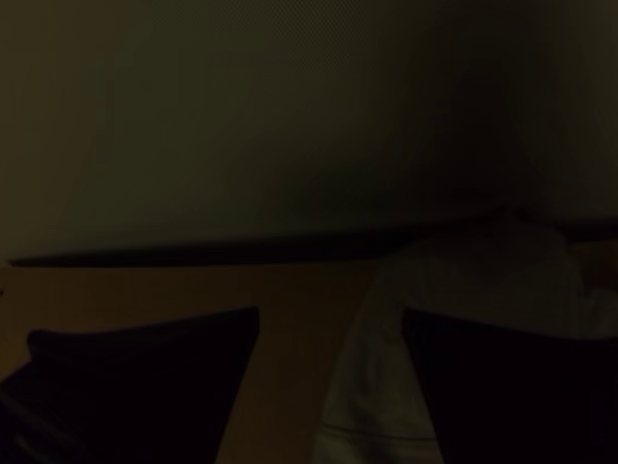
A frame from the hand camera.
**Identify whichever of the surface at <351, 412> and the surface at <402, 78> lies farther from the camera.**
The surface at <351, 412>

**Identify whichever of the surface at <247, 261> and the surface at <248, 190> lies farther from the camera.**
The surface at <247, 261>

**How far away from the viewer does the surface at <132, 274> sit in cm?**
21.3 cm

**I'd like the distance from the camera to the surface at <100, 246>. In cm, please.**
21.9 cm

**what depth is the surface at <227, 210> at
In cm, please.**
19.3 cm

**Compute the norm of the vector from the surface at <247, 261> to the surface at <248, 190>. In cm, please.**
6.0 cm

